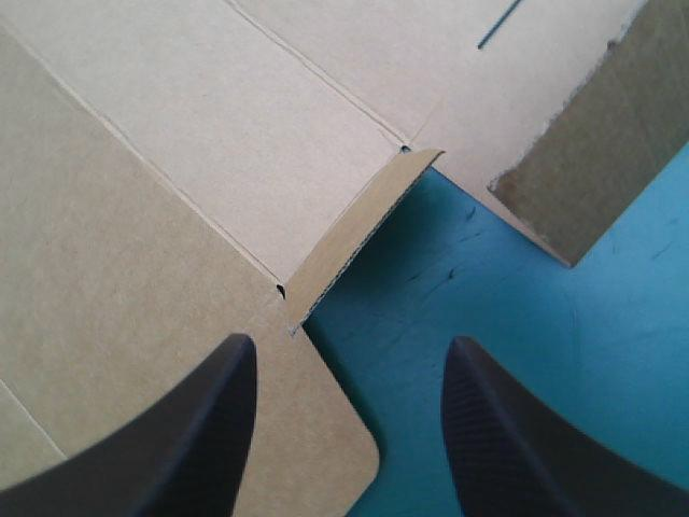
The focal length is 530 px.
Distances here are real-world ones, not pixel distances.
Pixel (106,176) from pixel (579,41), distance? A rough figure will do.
0.27 m.
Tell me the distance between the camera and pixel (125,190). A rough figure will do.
0.32 m.
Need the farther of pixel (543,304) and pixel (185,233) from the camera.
Pixel (185,233).
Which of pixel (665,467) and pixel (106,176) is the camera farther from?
Pixel (106,176).
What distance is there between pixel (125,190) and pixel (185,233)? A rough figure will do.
0.05 m.
